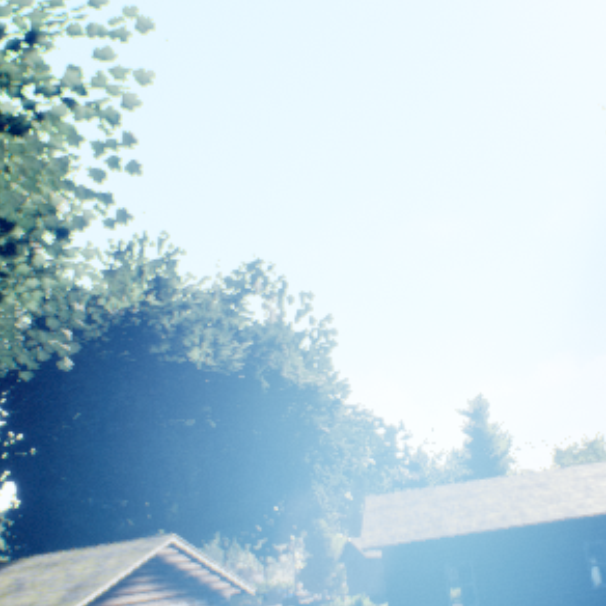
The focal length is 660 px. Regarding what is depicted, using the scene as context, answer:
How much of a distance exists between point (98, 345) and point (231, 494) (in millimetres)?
14232

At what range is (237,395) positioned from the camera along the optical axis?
37157 mm

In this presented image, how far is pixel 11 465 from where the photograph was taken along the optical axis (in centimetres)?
4410

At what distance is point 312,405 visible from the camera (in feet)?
125

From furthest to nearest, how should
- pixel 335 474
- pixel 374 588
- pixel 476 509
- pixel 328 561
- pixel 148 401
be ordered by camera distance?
pixel 328 561 > pixel 374 588 > pixel 335 474 > pixel 148 401 > pixel 476 509

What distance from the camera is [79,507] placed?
40.1 m

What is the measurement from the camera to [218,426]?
36900 millimetres

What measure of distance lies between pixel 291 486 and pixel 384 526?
2255 cm

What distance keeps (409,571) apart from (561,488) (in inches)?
273

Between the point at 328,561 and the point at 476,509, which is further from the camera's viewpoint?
the point at 328,561

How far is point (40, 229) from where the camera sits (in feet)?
50.2

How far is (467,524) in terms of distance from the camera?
70.8 feet

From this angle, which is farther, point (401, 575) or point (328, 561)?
point (328, 561)

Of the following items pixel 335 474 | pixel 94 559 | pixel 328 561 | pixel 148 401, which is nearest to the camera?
pixel 94 559

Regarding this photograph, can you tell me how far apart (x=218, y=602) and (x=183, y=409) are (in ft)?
32.1

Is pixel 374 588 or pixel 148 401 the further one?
pixel 374 588

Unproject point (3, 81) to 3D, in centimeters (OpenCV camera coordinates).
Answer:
(-528, -388, 1408)

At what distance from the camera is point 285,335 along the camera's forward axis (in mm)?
39531

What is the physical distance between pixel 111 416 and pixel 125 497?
21.3ft

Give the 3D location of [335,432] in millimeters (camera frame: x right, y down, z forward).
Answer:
(2106, 7991, 39669)

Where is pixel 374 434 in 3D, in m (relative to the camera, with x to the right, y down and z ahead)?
(4.88, 8.89, 43.12)

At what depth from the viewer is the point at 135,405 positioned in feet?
111

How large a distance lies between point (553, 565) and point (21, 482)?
34.6 m
